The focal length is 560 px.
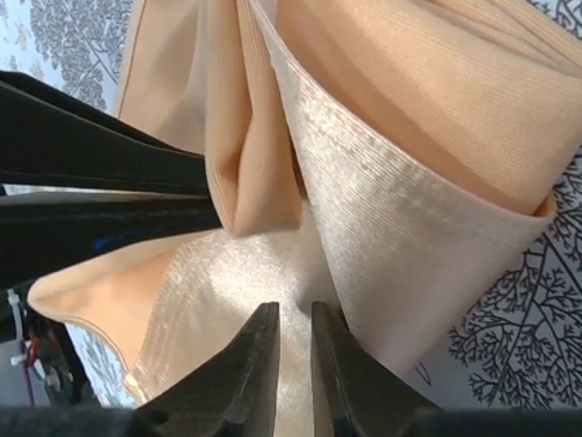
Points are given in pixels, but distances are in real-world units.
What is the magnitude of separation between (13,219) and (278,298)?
83mm

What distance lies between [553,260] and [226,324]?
117 mm

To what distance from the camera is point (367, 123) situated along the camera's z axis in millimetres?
104

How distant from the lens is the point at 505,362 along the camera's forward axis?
0.12 m

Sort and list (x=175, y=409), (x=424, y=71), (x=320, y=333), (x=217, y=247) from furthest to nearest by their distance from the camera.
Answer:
(x=217, y=247) → (x=320, y=333) → (x=424, y=71) → (x=175, y=409)

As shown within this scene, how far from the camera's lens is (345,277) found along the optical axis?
114 millimetres

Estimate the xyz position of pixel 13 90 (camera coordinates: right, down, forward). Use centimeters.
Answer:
(-5.0, -2.3, 10.0)

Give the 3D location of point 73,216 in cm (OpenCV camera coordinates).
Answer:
(-4.3, 0.0, 11.1)

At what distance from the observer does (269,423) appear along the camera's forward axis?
112 mm

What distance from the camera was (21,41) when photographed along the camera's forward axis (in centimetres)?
33.6

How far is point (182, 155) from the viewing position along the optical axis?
126 mm

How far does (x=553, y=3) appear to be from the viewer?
96 mm

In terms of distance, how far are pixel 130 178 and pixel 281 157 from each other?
1.27 inches

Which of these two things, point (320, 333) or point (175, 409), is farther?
point (320, 333)

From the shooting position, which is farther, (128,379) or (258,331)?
(128,379)

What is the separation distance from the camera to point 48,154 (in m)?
0.10

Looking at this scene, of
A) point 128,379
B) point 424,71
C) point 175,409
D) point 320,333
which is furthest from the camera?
point 128,379

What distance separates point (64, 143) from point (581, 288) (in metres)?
0.10

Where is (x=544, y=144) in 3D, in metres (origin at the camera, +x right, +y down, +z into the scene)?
(0.042, -0.012, 0.090)

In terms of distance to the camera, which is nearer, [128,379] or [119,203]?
[119,203]

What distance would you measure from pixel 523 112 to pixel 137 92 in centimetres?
17.0

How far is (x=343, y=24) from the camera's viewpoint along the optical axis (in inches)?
4.05

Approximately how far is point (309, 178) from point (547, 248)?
47mm
